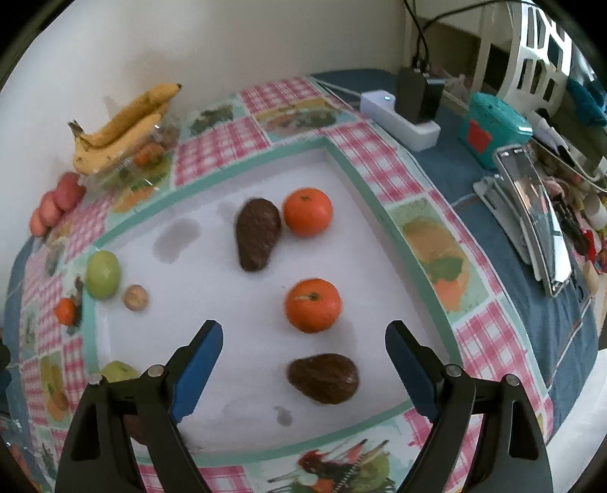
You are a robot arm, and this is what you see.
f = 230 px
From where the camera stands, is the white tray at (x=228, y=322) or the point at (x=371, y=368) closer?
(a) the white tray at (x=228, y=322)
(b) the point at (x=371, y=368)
(b)
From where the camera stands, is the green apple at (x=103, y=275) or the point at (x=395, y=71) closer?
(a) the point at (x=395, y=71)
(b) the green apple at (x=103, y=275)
(b)
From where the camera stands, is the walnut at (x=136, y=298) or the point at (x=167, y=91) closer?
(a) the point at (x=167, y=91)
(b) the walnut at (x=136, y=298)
(b)
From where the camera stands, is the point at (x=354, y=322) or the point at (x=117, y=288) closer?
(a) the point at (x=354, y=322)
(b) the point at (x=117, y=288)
(a)
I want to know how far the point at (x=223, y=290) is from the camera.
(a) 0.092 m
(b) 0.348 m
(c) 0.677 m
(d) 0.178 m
(d)
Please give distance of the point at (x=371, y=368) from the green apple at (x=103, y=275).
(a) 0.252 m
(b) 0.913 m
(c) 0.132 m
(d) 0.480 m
(a)
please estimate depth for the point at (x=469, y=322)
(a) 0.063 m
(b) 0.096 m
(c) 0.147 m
(c)
